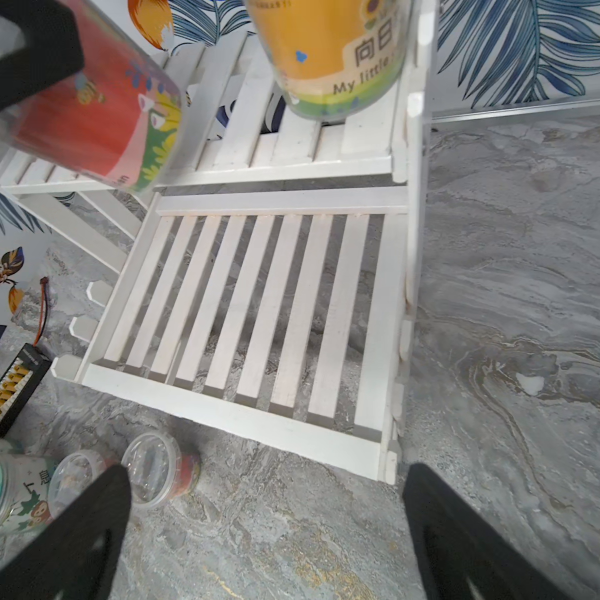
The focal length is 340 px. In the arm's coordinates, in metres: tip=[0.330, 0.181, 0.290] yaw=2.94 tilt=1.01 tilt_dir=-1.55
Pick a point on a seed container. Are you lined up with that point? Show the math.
Seed container: at (96, 120)
Where the gripper would land if it went straight down: (370, 493)
Gap right in the picture ~ -0.052 m
Gap up in the picture ~ 0.110 m
Picture right, in the arm's axes = (cos(yaw), sin(yaw)) = (cos(2.94), sin(2.94)) = (-0.980, 0.200)
Picture up, in the arm's axes = (-sin(yaw), cos(yaw)) = (-0.200, -0.980)
Move = gap right * picture right + gap up * picture up = -0.052 * (-0.980, 0.200) + 0.110 * (-0.200, -0.980) = (0.029, -0.118) m
New position = tip + move = (0.330, 0.181) + (0.029, -0.118) = (0.359, 0.063) m
Length of the move = sqrt(0.029**2 + (-0.118)**2) = 0.122 m
Lined up (within 0.02 m)? 0.122 >= 0.02, so no
